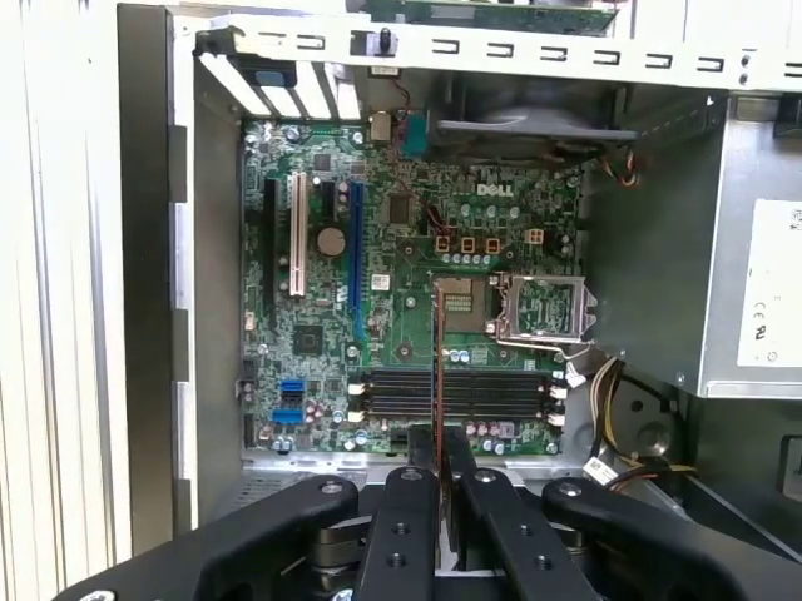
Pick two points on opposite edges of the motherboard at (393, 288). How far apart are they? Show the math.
Physical size ≈ 24.2 cm
Edge pixels: (244, 286), (574, 292)
Apparent size = sqrt((574 - 244)^2 + (292 - 286)^2) = 330 px
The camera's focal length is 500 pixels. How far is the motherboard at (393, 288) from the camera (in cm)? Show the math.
Depth = focal length * physical size / apparent size = 500 * 24.2 / 330 = 36.7 cm
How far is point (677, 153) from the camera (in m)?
0.256
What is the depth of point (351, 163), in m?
0.353
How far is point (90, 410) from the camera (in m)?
0.385
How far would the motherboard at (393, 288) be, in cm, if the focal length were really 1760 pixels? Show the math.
Depth = focal length * physical size / apparent size = 1760 * 24.2 / 330 = 129.1 cm
